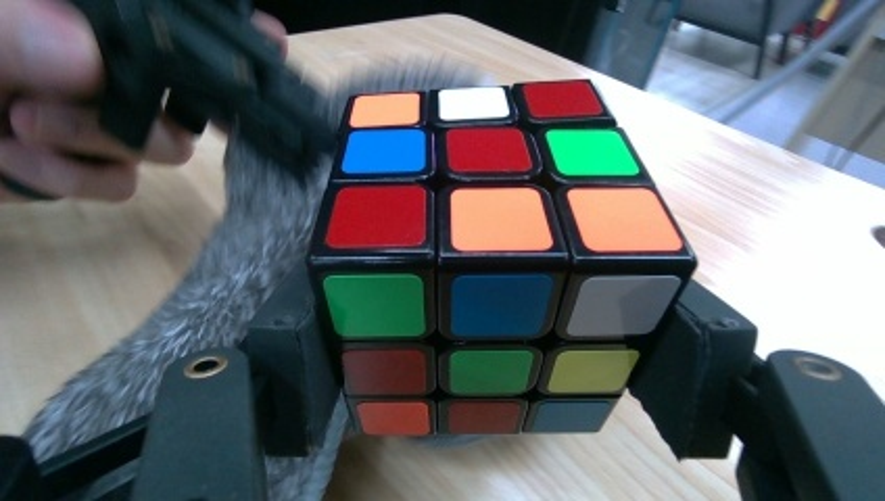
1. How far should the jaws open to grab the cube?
5.5 cm.
